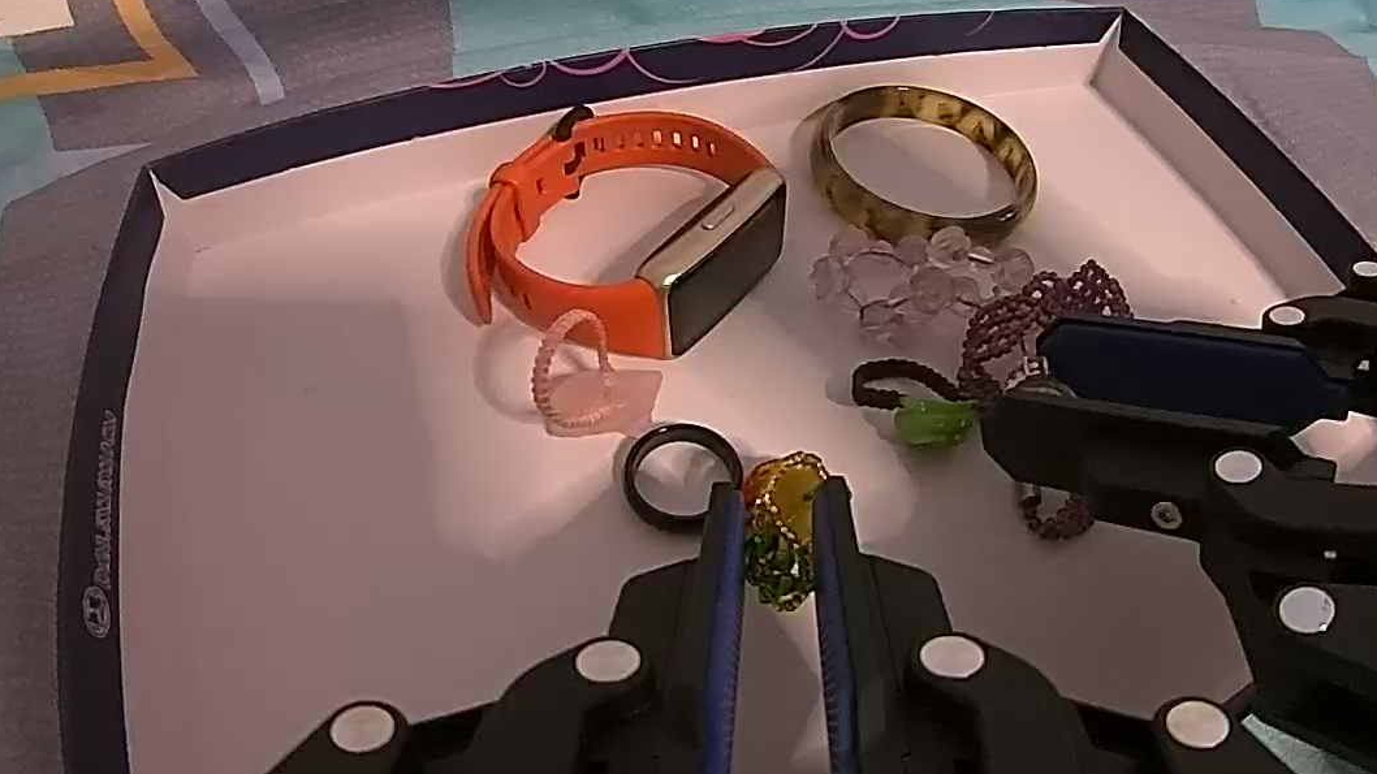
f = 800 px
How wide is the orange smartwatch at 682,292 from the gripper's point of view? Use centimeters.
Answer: 6.6 centimeters
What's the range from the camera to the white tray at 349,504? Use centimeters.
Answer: 13.5 centimeters
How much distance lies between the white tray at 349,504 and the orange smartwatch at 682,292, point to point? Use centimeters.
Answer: 7.8 centimeters
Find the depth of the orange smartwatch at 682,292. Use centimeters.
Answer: 15.3 centimeters
